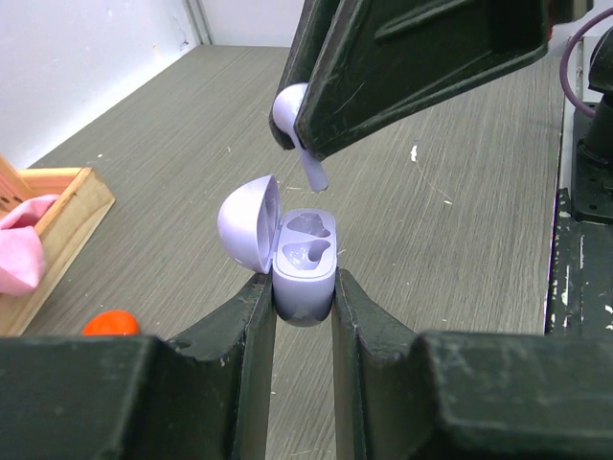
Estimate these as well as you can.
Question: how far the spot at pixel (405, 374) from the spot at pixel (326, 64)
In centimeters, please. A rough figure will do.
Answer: 8 centimeters or so.

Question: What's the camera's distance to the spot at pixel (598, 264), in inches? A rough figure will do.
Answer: Maybe 12 inches.

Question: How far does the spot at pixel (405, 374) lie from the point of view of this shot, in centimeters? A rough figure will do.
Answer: 4 centimeters or so.

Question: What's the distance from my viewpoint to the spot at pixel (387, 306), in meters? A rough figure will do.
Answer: The camera is 0.32 meters from the spot at pixel (387, 306).

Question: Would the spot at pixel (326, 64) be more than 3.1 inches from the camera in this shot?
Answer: Yes

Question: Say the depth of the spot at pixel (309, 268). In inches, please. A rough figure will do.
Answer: Somewhere near 5 inches.

